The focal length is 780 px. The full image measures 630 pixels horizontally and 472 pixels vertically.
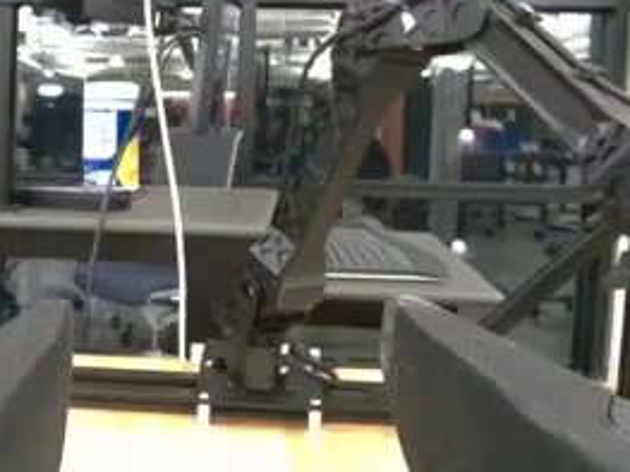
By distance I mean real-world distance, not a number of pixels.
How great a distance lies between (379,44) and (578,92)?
156 mm

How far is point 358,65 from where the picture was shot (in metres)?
0.650

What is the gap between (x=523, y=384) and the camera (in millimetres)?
81

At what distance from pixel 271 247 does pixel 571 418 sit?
0.684 m

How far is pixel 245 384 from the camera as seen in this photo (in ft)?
2.649

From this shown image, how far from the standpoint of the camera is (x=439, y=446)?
9.3cm

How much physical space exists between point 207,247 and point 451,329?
34.29 inches

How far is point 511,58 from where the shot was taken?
0.575 m

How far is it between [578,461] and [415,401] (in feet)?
0.102

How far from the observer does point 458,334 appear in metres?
0.093

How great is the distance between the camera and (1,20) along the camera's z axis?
117.0 cm

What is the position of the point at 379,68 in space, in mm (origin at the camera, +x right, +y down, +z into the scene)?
(49, -136, 644)

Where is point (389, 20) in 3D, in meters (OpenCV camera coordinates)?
(0.056, -0.170, 0.626)

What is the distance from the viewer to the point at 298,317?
809 millimetres

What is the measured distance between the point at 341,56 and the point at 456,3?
0.106 m

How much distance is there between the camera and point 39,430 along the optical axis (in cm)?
8.4

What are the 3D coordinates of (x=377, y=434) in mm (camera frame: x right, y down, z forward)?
(56, 195, 797)
